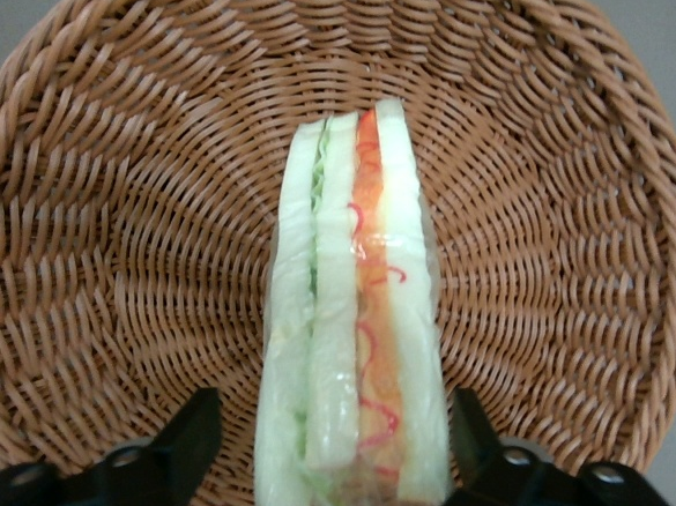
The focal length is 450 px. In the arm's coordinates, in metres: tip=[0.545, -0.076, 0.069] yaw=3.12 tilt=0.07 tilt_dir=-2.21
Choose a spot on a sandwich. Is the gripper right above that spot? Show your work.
Sandwich: at (351, 321)
Going straight down, the gripper lands at: (339, 401)
Error right in the image ≈ 0.005 m
Error up in the image ≈ 0.037 m
Image right, in the arm's axes = (cos(yaw), sin(yaw)) = (cos(3.12), sin(3.12)) = (-1.000, 0.022)
Image up, in the arm's axes = (-sin(yaw), cos(yaw)) = (-0.022, -1.000)
Move = error right * image right + error up * image up = 0.005 * (-1.000, 0.022) + 0.037 * (-0.022, -1.000) = (-0.006, -0.037) m
Target = tip + move = (0.545, -0.076) + (-0.006, -0.037) = (0.539, -0.113) m
Distance to move = sqrt((-0.006)^2 + (-0.037)^2) = 0.037 m
Lined up (within 0.02 m)? 0.037 >= 0.02, so no
